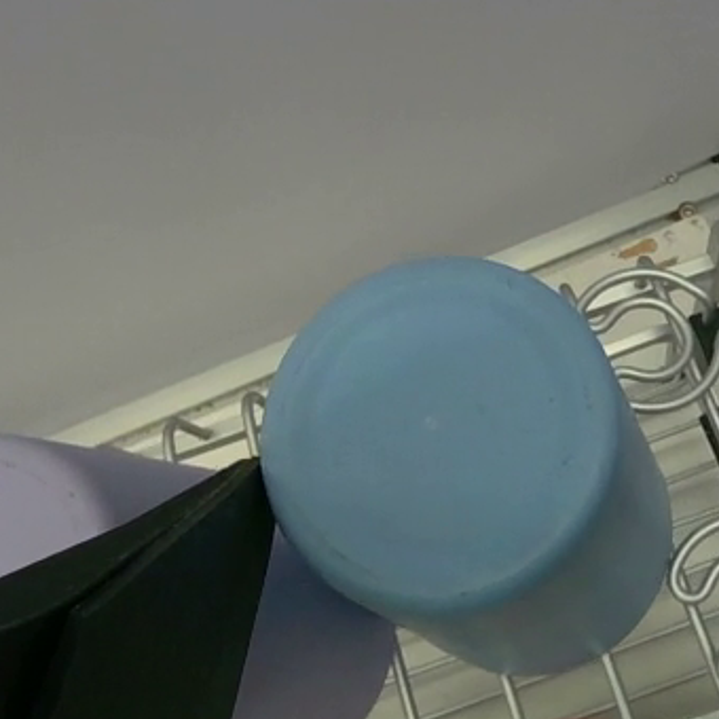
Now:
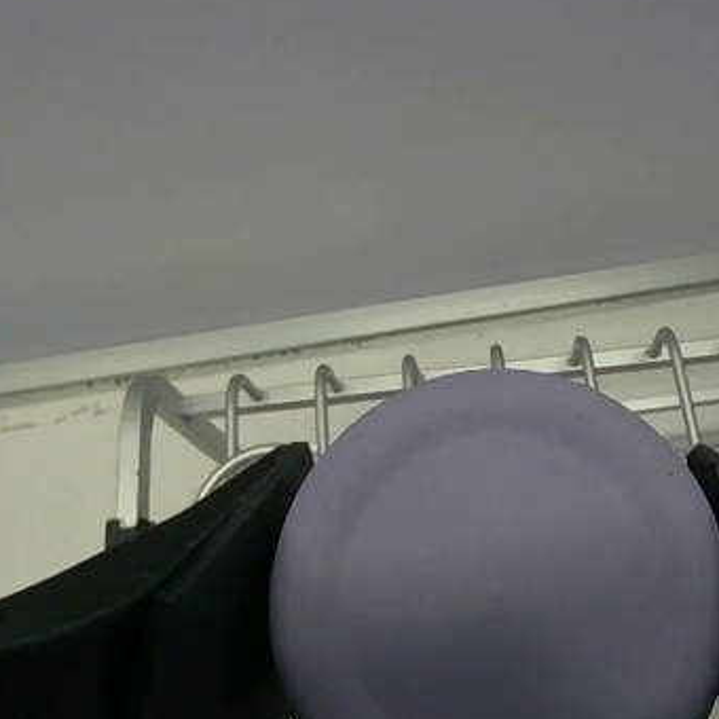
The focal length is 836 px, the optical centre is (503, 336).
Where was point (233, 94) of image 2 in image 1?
[21, 194]
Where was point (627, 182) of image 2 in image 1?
[458, 175]
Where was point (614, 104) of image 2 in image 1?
[401, 110]
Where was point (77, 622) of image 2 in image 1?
on the gripper
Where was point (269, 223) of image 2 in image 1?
[124, 295]
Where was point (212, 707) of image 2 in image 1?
on the gripper
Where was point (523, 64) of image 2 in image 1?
[287, 98]
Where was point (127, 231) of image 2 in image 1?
out of view
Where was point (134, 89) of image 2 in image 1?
out of view
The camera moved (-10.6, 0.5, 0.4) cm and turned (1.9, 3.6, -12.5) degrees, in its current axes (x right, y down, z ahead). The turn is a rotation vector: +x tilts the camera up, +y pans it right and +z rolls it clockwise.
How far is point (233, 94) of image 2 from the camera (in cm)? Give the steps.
Same point in image 1: (21, 194)
Lens distortion: small
Without the rotation = (21, 194) rotated by (-1.9, -3.6, 12.5) degrees = (-6, 108)
Disparity in x = -6 - 233 = -239 px
Pixels from centre = -6 - 503 = -509 px
Depth = (focal length × move right - pixels from centre × move ahead) / disparity = (836 × (-10.6) - (-509) × 0.4) / (-239) = (-8861.6 - (-203.6)) / (-239) = -8658 / (-239) = 36.2 cm
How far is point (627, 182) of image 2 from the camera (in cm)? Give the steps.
Same point in image 1: (458, 175)
Lens distortion: small
Without the rotation = (458, 175) rotated by (-1.9, -3.6, 12.5) degrees = (439, 191)
Disparity in x = 439 - 627 = -188 px
Pixels from centre = 439 - 503 = -64 px
Depth = (focal length × move right - pixels from centre × move ahead) / disparity = (836 × (-10.6) - (-64) × 0.4) / (-188) = (-8861.6 - (-25.6)) / (-188) = -8836 / (-188) = 47.0 cm
